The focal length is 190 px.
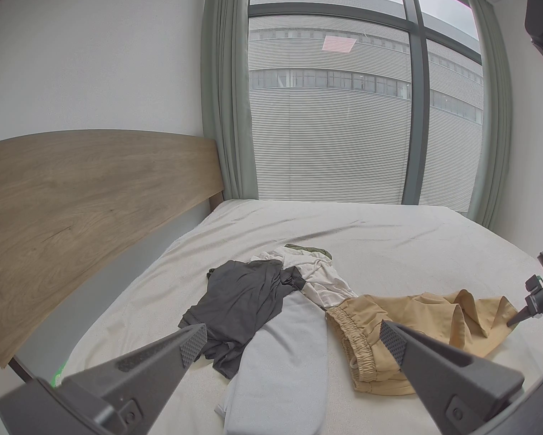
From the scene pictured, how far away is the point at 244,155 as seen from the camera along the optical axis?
52.22 inches

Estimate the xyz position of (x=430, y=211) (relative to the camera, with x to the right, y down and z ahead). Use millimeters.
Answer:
(1219, -71, 1132)

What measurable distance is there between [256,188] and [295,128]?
57.6 centimetres

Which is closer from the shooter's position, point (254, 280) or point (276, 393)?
point (276, 393)

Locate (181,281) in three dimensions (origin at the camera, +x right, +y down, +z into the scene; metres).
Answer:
(-0.281, 0.191, 0.528)

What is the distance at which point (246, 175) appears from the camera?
4.563 feet

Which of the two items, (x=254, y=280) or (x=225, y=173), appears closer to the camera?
(x=254, y=280)

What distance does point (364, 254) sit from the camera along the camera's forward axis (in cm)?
63.7

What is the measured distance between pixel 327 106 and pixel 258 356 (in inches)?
63.66

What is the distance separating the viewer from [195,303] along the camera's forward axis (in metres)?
0.443

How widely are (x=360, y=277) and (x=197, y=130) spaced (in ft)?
4.351

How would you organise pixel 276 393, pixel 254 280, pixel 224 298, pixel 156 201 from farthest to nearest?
pixel 156 201 > pixel 254 280 > pixel 224 298 > pixel 276 393

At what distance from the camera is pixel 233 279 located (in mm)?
482

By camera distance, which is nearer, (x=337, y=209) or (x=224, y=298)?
(x=224, y=298)

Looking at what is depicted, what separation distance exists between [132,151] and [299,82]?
1.304 metres

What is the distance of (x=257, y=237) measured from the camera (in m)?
0.795

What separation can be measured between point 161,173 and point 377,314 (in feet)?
2.967

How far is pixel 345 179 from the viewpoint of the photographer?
148.6 centimetres

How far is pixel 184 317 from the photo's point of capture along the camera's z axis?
1.153 ft

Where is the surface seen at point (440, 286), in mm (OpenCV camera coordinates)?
(526, 207, 414)

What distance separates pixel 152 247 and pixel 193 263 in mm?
220

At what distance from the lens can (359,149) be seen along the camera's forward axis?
1.402 m

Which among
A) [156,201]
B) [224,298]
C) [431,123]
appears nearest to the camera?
[224,298]
